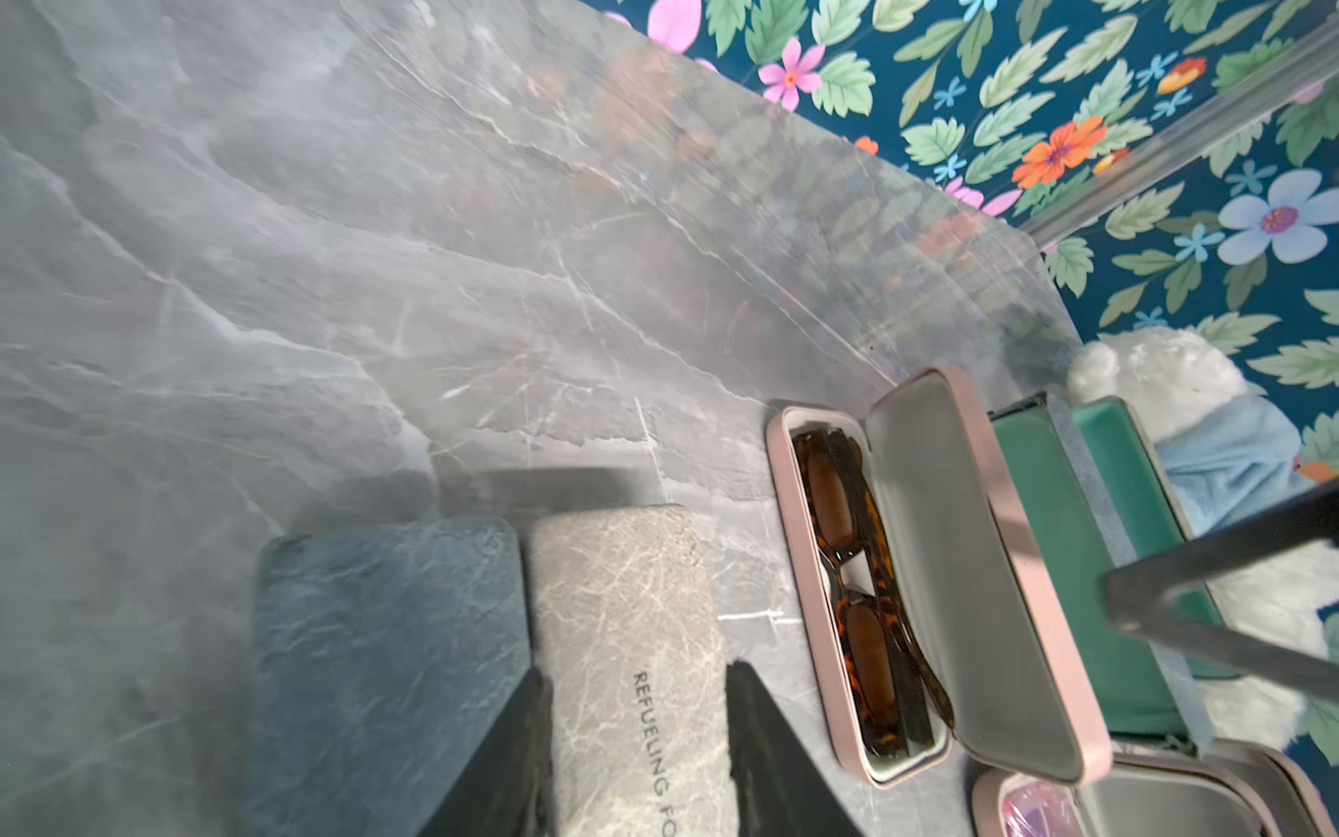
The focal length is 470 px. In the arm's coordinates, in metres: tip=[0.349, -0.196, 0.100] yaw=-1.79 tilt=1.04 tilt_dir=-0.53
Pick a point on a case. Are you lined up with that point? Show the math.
Case: pixel (978, 594)
Where the gripper would land if it went straight down: (577, 684)
Gap right in the image ~ 0.169 m
Gap up in the image ~ 0.033 m
Image right, in the arm's axes = (cos(yaw), sin(yaw)) = (cos(-1.79), sin(-1.79)) = (-0.217, -0.976)
Image up, in the arm's axes = (-sin(yaw), cos(yaw)) = (0.976, -0.217)
Move = gap right * image right + gap up * image up = 0.169 * (-0.217, -0.976) + 0.033 * (0.976, -0.217) = (-0.004, -0.172) m
New position = tip + move = (0.349, -0.196) + (-0.004, -0.172) = (0.345, -0.368) m
Length of the move = sqrt((-0.004)**2 + (-0.172)**2) = 0.172 m
Lined up (within 0.02 m)? 0.172 >= 0.02, so no
